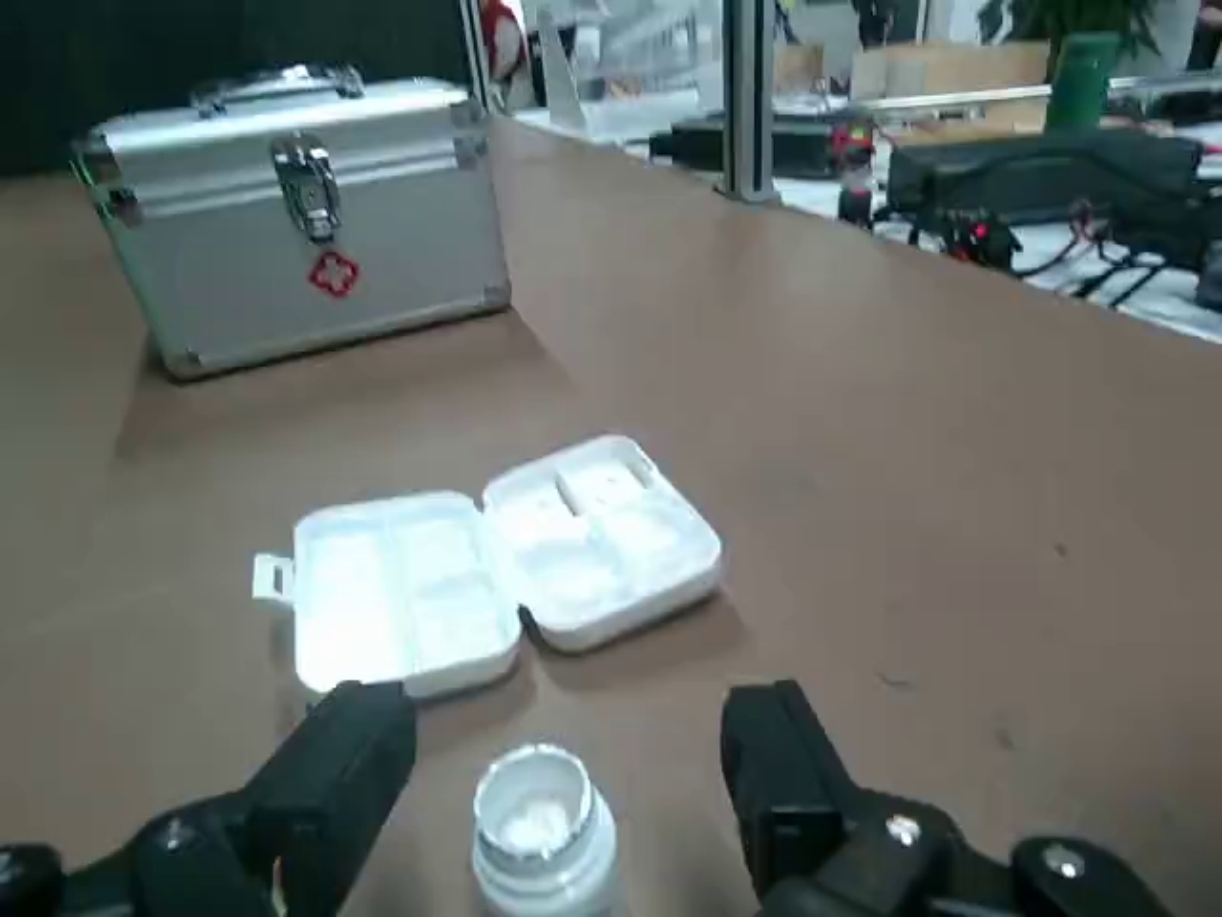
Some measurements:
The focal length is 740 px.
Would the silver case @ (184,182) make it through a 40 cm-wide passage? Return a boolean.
True
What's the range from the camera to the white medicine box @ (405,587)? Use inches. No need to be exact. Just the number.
11
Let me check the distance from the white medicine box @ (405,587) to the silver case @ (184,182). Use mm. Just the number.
332
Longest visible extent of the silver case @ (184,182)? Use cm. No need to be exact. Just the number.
24
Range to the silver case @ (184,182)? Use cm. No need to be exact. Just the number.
45
